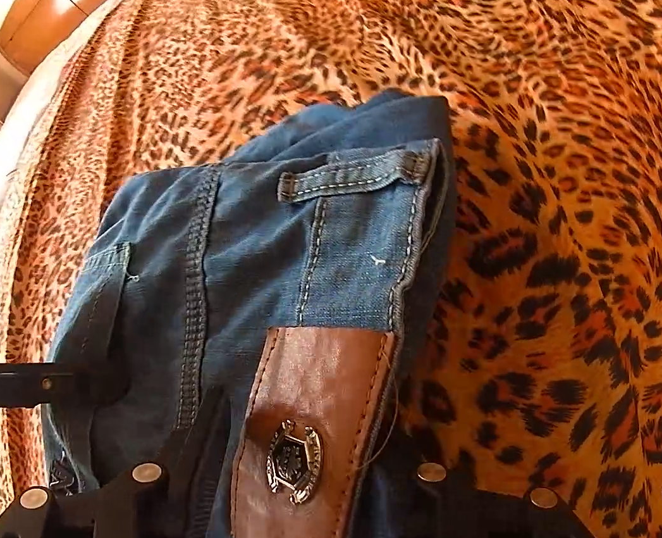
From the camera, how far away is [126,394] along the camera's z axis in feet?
0.497

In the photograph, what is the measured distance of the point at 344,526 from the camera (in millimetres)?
76

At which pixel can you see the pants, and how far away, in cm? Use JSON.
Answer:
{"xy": [262, 267], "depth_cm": 14.7}

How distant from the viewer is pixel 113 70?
47.3cm

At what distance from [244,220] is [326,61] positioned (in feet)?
0.604

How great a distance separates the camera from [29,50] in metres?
1.672

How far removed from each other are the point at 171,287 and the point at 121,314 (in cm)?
3.1

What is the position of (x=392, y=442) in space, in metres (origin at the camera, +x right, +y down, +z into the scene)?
(0.016, 0.042, 0.087)

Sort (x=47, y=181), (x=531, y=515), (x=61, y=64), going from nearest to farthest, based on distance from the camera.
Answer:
1. (x=531, y=515)
2. (x=47, y=181)
3. (x=61, y=64)

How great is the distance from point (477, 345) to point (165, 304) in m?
0.135

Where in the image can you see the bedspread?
(559, 115)

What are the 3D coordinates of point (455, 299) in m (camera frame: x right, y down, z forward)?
(0.055, 0.013, 0.165)

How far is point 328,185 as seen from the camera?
0.466 feet

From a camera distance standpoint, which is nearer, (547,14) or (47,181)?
(547,14)

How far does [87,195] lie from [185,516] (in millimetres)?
418

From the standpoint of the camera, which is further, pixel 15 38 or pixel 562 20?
pixel 15 38

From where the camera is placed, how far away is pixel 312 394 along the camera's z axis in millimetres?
95

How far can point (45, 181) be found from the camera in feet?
1.452

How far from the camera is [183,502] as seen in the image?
0.219 feet
